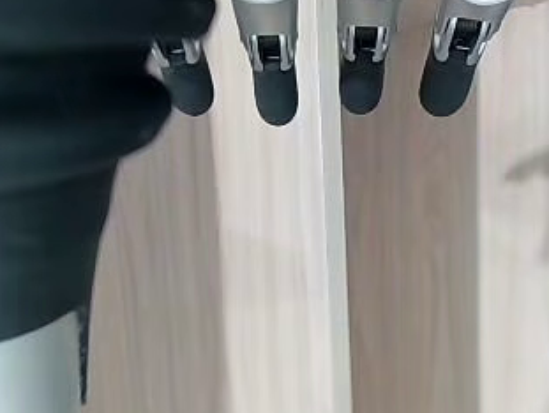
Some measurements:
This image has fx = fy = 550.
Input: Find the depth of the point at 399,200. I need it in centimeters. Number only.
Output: 70.5
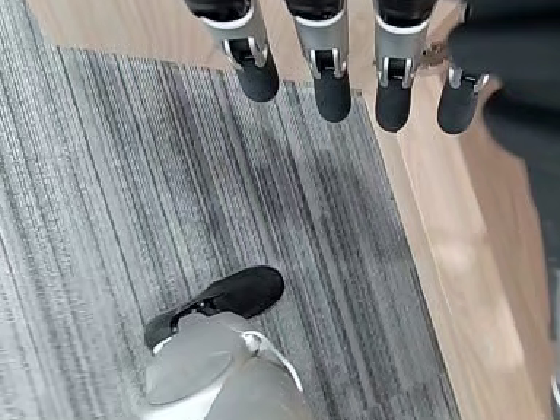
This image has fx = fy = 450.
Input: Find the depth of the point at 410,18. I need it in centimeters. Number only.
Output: 12.6
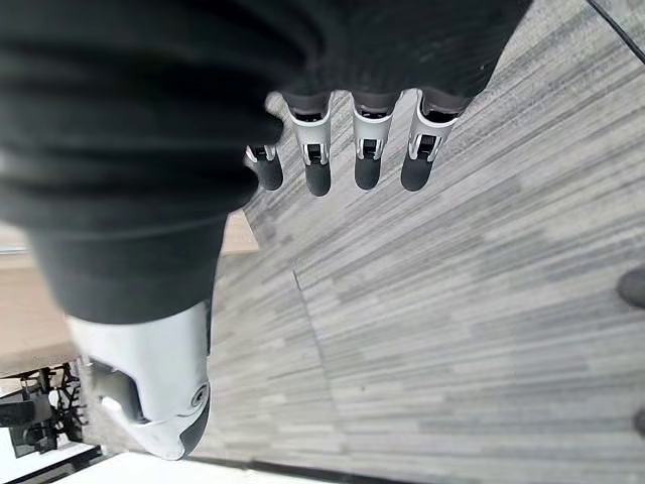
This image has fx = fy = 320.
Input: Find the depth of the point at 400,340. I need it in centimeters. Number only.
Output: 77.6
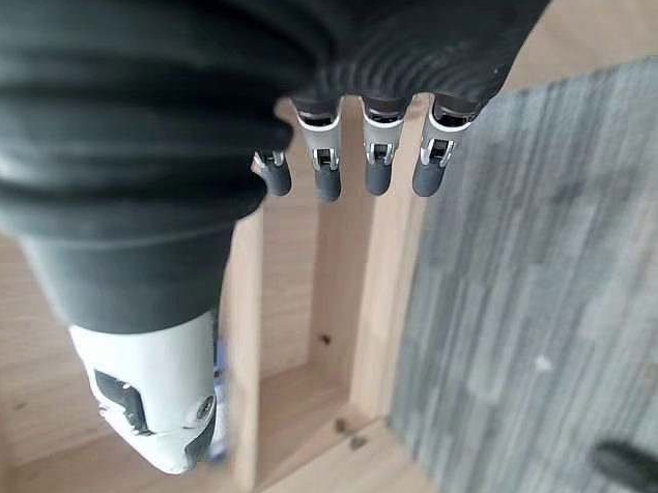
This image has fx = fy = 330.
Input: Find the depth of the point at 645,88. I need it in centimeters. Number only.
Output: 50.0
